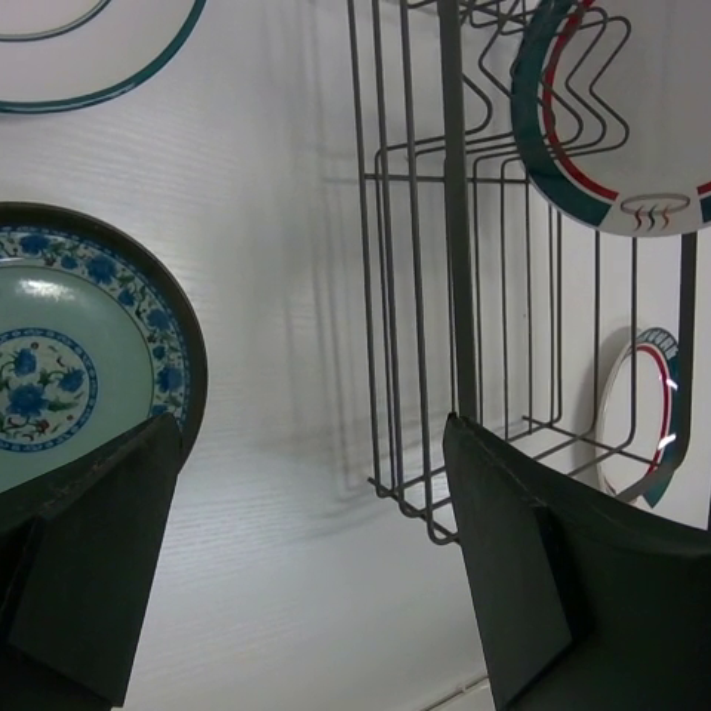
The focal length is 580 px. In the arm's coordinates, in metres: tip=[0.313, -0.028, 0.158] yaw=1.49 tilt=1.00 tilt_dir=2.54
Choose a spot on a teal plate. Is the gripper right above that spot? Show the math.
Teal plate: at (5, 372)
Spot straight below the gripper: (118, 385)
Error right in the image ≈ -0.047 m
Error up in the image ≈ 0.009 m
Image right, in the arm's axes = (cos(yaw), sin(yaw)) = (cos(1.49), sin(1.49)) = (0.081, 0.997)
Image up, in the arm's axes = (-sin(yaw), cos(yaw)) = (-0.997, 0.081)
Move = error right × image right + error up × image up = -0.047 × (0.081, 0.997) + 0.009 × (-0.997, 0.081) = (-0.013, -0.046) m
Target = tip + move = (0.313, -0.028) + (-0.013, -0.046) = (0.300, -0.074) m
Distance to move = √((-0.013)² + (-0.046)²) = 0.048 m
Lined up (within 0.02 m)? 0.048 ≥ 0.02, so no
